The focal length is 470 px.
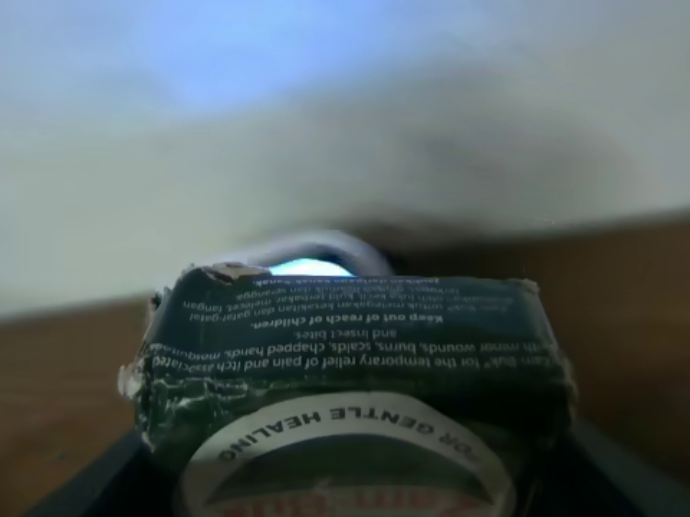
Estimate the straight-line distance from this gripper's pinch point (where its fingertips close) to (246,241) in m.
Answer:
0.17

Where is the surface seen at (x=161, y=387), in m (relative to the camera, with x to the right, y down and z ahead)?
(-0.024, 0.017, 0.061)

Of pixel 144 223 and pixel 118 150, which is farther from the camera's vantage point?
pixel 144 223

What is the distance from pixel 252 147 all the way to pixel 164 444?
0.15 meters

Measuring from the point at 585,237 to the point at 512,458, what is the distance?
21.5 centimetres

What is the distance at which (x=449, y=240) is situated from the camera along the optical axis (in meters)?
0.26

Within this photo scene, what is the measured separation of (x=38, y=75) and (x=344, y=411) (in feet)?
0.55

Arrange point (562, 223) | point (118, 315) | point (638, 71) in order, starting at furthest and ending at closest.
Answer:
point (118, 315)
point (562, 223)
point (638, 71)

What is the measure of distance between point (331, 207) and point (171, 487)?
6.84 inches

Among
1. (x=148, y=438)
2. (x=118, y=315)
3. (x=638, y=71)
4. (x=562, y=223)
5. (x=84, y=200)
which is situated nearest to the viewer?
(x=148, y=438)

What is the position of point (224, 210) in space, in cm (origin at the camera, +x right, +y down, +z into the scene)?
(-5.9, -2.3, 22.6)

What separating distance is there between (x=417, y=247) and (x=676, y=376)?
0.436ft

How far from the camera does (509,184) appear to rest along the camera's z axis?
0.725 feet

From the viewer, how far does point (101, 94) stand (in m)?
0.17

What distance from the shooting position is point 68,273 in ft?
0.88

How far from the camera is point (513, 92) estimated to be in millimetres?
176

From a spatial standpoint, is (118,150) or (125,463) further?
(118,150)

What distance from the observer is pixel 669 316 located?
219mm

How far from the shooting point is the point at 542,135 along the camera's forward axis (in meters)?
0.20

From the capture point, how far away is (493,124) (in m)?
0.19

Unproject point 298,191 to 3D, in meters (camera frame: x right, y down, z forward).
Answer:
(-0.022, -0.031, 0.218)

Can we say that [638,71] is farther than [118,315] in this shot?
No

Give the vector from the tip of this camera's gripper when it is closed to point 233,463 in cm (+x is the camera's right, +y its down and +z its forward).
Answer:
(-1.3, -0.7, -3.2)

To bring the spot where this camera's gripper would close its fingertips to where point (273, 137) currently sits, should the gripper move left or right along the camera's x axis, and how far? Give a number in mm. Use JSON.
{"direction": "left", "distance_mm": 27}

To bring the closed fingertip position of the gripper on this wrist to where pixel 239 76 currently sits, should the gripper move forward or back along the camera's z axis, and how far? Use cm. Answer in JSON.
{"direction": "forward", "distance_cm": 6.9}

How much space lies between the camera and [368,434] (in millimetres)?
61

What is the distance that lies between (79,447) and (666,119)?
0.32 metres
